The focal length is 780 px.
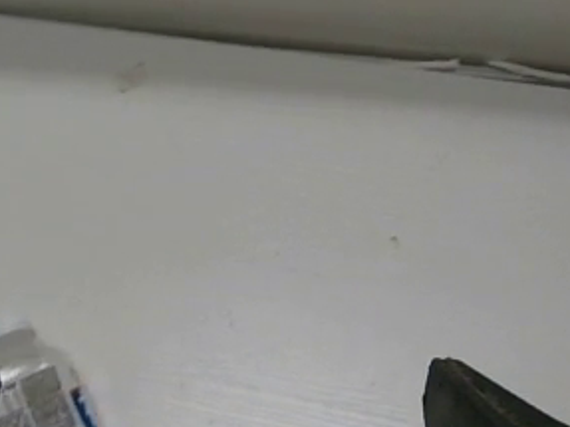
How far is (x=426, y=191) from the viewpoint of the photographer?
0.620m

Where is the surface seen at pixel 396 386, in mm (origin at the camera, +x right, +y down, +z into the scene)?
(77, 120, 538)

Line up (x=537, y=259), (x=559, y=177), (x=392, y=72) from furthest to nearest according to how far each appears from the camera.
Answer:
1. (x=392, y=72)
2. (x=559, y=177)
3. (x=537, y=259)

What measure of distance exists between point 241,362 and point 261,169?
16.3cm

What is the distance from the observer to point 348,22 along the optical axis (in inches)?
26.78

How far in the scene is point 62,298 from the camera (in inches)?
22.31

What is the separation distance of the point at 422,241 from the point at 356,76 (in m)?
0.165

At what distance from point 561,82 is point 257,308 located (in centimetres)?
32.9

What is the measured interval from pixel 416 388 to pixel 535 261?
0.452 ft

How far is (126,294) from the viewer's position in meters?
0.570

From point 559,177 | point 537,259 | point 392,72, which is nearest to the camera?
point 537,259

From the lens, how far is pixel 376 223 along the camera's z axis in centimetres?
60.4

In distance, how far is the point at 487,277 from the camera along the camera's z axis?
582 mm

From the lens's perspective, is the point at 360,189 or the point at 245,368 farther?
the point at 360,189

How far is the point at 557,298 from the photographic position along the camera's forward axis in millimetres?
574

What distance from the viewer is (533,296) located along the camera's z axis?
0.575 metres

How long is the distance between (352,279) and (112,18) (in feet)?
1.082

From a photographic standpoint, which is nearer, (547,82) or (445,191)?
(445,191)

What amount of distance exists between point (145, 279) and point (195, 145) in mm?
125

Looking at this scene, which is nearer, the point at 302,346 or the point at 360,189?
the point at 302,346

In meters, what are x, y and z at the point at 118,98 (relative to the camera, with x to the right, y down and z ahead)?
(-0.141, -0.096, 0.662)

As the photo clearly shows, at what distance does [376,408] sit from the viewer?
52.9cm

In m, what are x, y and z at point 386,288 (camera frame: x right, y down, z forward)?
(0.074, 0.056, 0.576)
